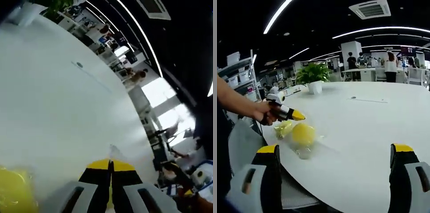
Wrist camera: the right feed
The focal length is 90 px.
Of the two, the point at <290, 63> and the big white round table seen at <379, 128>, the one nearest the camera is the big white round table seen at <379, 128>.
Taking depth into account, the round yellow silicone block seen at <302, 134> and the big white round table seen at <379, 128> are 1 foot apart.
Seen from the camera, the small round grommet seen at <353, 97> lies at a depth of 2 feet.
